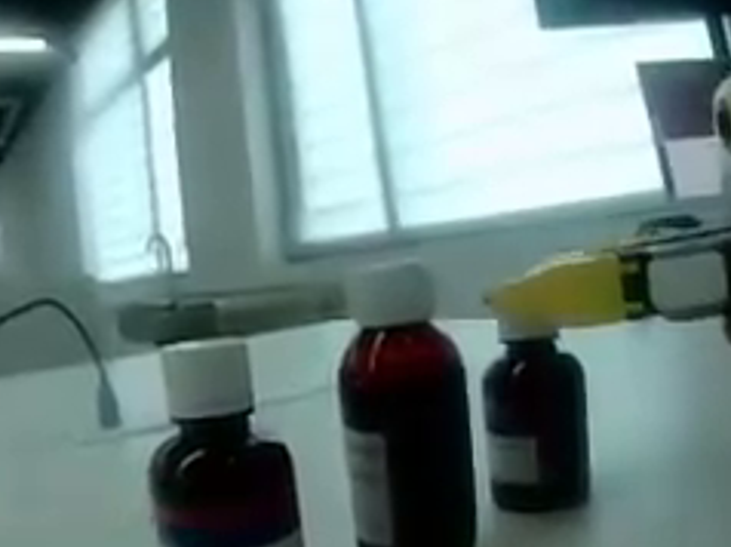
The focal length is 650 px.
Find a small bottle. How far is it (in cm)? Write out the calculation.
Position in the image: (406, 397)
Endpoints: (344, 424), (467, 415)
Size in the image = √((467 − 344)² + (424 − 415)²) = 123 px
Actual size ≈ 4.4 cm
Depth = focal length × actual size ÷ size in the image = 650 × 4.4 ÷ 123 = 23.3 cm
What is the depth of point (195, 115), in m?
2.640
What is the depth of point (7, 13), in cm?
322.2
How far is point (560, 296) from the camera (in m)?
0.247
